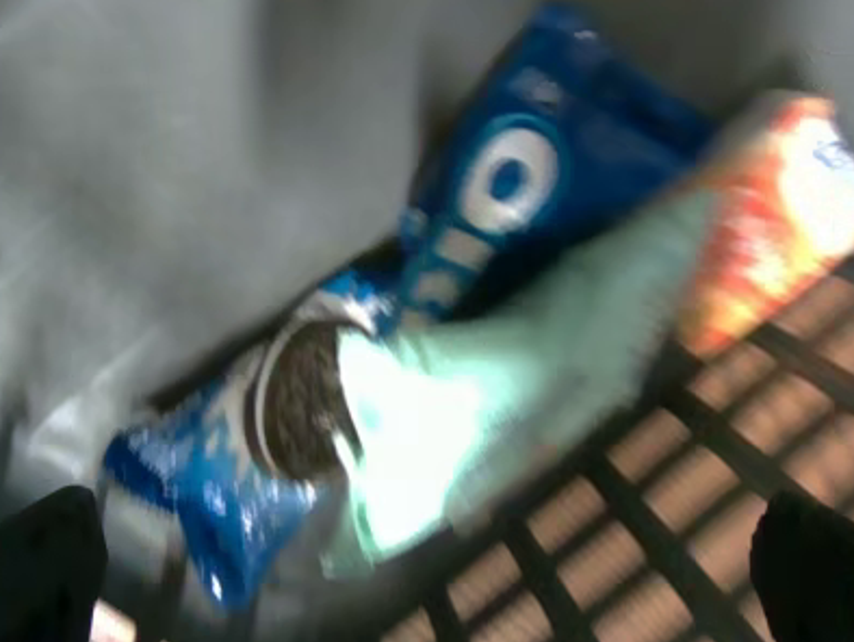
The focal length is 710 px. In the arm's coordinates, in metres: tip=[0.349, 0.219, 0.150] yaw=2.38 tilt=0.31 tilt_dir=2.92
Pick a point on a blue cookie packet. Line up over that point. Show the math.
Blue cookie packet: at (575, 139)
Going straight down, the gripper lands at: (310, 269)
Gap right in the image: about 0.074 m
Gap up in the image: about 0.040 m
Image right, in the arm's axes = (cos(yaw), sin(yaw)) = (cos(2.38), sin(2.38)) = (-0.724, 0.690)
Image up, in the arm's axes = (-sin(yaw), cos(yaw)) = (-0.690, -0.724)
Move = gap right * image right + gap up * image up = 0.074 * (-0.724, 0.690) + 0.040 * (-0.690, -0.724) = (-0.081, 0.022) m
New position = tip + move = (0.349, 0.219) + (-0.081, 0.022) = (0.268, 0.241) m
Length of the move = sqrt((-0.081)^2 + 0.022^2) = 0.084 m
Lined up before the move (within 0.02 m)? 0.084 >= 0.02, so no
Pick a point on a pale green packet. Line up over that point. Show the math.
Pale green packet: at (477, 395)
Going straight down, the gripper lands at: (310, 269)
Gap right in the image: about 0.037 m
Gap up in the image: about -0.023 m
Image right, in the arm's axes = (cos(yaw), sin(yaw)) = (cos(2.38), sin(2.38)) = (-0.724, 0.690)
Image up, in the arm's axes = (-sin(yaw), cos(yaw)) = (-0.690, -0.724)
Move = gap right * image right + gap up * image up = 0.037 * (-0.724, 0.690) + (-0.023) * (-0.690, -0.724) = (-0.011, 0.042) m
New position = tip + move = (0.349, 0.219) + (-0.011, 0.042) = (0.338, 0.261) m
Length of the move = sqrt((-0.011)^2 + 0.042^2) = 0.043 m
Lined up before the move (within 0.02 m)? 0.043 >= 0.02, so no
